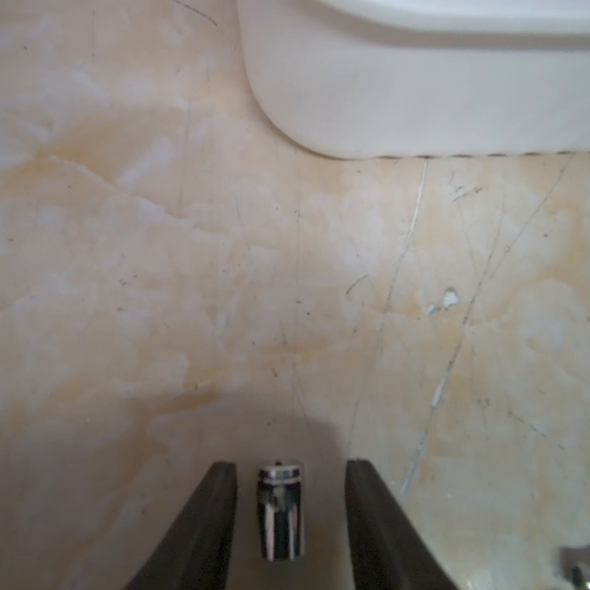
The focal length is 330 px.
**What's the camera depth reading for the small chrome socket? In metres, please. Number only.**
0.091

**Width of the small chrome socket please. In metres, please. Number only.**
0.012

